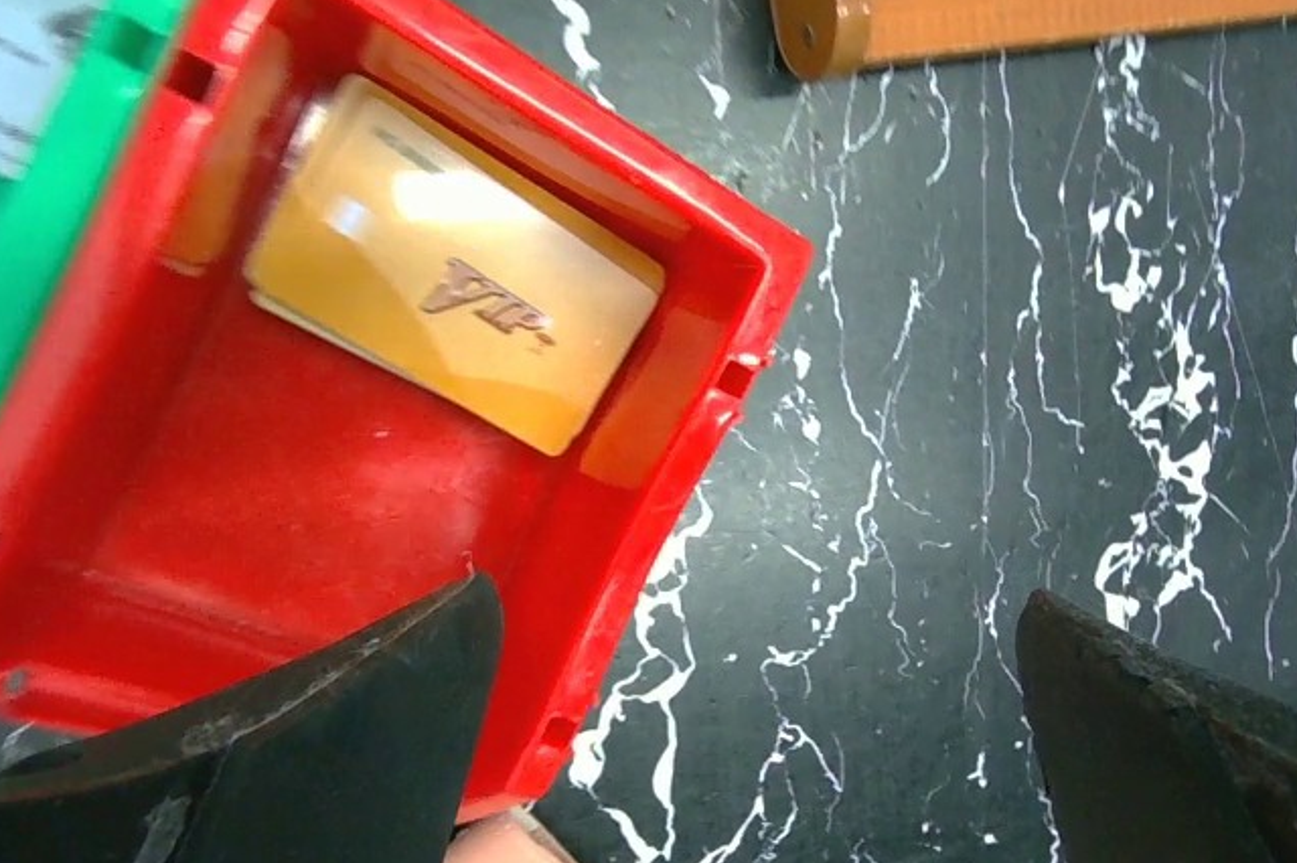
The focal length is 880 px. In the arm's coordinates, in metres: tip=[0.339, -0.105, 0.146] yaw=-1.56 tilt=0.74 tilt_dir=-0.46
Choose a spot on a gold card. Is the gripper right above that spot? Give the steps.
Gold card: at (424, 260)
Spot straight below the gripper: (669, 519)
Error right in the picture: about -0.044 m
Error up in the picture: about 0.056 m
Picture right, in the arm's axes = (cos(yaw), sin(yaw)) = (cos(-1.56), sin(-1.56)) = (0.011, -1.000)
Picture up, in the arm's axes = (-sin(yaw), cos(yaw)) = (1.000, 0.011)
Move = error right * picture right + error up * picture up = -0.044 * (0.011, -1.000) + 0.056 * (1.000, 0.011) = (0.056, 0.045) m
New position = tip + move = (0.339, -0.105) + (0.056, 0.045) = (0.395, -0.060) m
Distance to move = sqrt(0.056^2 + 0.045^2) = 0.072 m
Lined up (within 0.02 m)? 0.072 >= 0.02, so no
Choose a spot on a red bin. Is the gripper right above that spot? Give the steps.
Red bin: at (227, 493)
Spot straight below the gripper: (669, 519)
Error right in the picture: about -0.097 m
Error up in the picture: about -0.003 m
Picture right, in the arm's axes = (cos(yaw), sin(yaw)) = (cos(-1.56), sin(-1.56)) = (0.011, -1.000)
Picture up, in the arm's axes = (-sin(yaw), cos(yaw)) = (1.000, 0.011)
Move = error right * picture right + error up * picture up = -0.097 * (0.011, -1.000) + (-0.003) * (1.000, 0.011) = (-0.004, 0.097) m
New position = tip + move = (0.339, -0.105) + (-0.004, 0.097) = (0.335, -0.008) m
Distance to move = sqrt((-0.004)^2 + 0.097^2) = 0.097 m
Lined up (within 0.02 m)? 0.097 >= 0.02, so no
